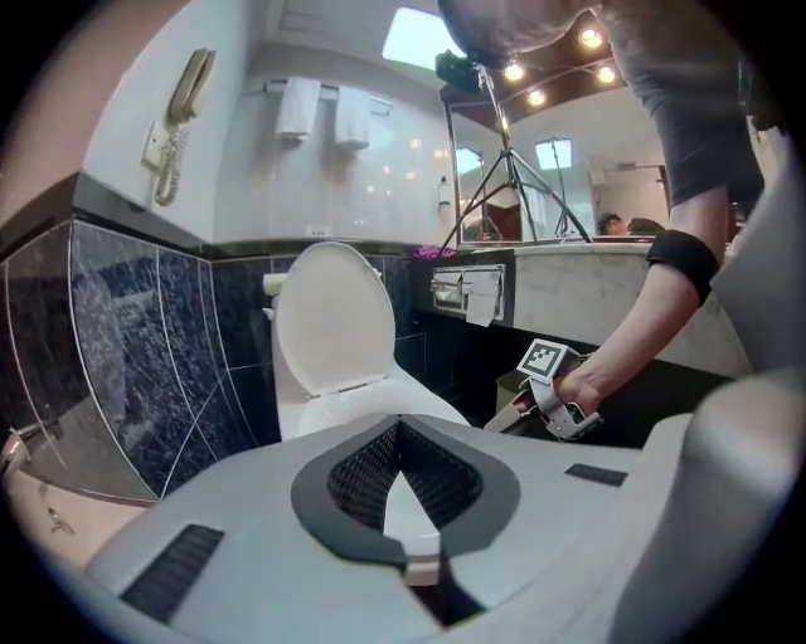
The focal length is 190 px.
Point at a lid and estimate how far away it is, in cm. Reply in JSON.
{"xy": [334, 321], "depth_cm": 54.5}
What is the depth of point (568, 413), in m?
0.193
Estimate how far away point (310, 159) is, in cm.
59.5
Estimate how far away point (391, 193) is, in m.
0.796
